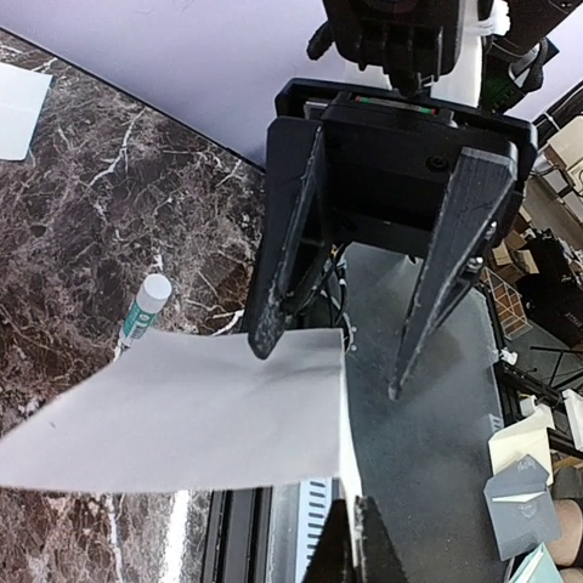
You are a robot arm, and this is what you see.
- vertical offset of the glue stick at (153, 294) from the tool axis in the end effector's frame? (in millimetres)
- 32 millimetres down
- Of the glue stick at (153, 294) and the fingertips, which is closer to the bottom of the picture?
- the fingertips
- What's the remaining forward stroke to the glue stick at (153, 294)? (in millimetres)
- 203 millimetres
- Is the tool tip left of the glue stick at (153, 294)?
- no
